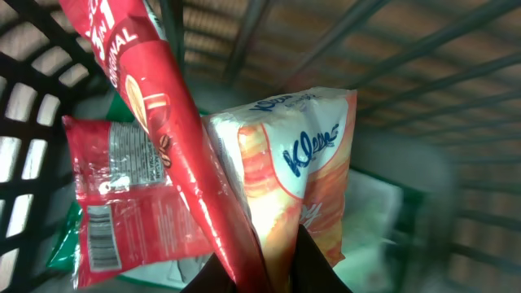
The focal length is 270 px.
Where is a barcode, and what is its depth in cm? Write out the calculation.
Position in the image: (103, 255)
Opposite edges: (99, 205), (106, 270)
Apparent span = √((106 - 99)² + (270 - 205)²) = 65 px
Actual span ≈ 4.2 cm
Distance = focal length × actual span / apparent span = 270 × 4.2 / 65 = 17.4 cm
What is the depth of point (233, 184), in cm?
6.7
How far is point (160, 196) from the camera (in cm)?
17.1
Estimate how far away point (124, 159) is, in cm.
16.6
